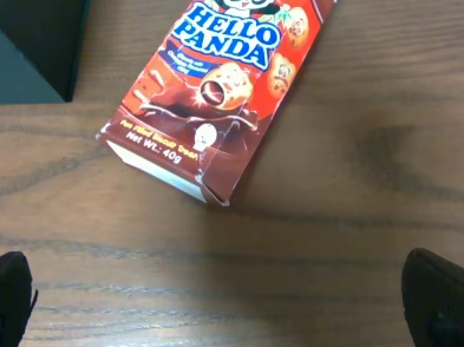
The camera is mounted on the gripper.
<question>Are the gripper fingertips closer than 0.06m to the Hello Panda box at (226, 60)?</question>
<answer>no</answer>
